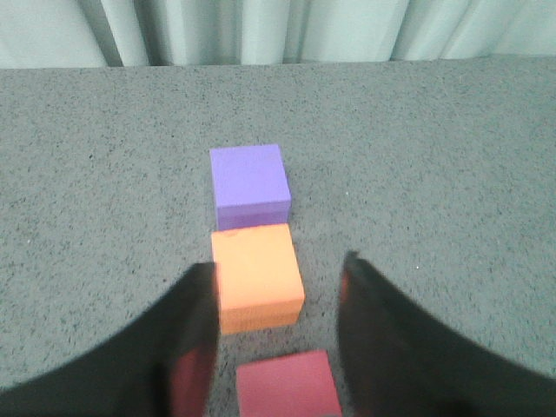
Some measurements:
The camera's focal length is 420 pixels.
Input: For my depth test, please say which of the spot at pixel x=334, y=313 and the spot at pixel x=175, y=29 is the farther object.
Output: spot at pixel x=175, y=29
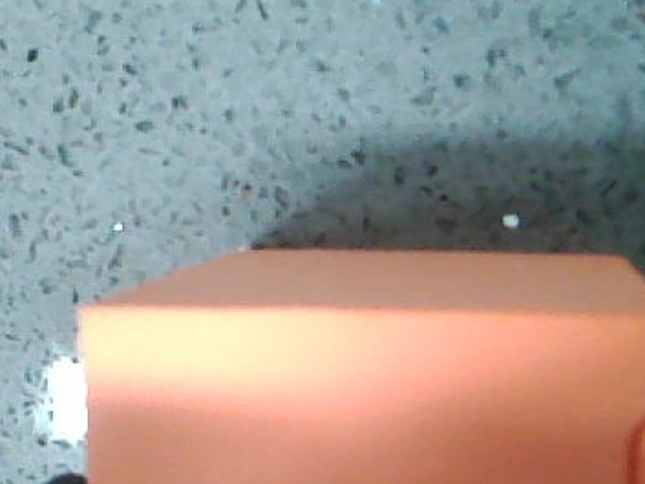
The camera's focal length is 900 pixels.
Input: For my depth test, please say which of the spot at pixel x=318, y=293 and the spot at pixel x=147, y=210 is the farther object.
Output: spot at pixel x=147, y=210
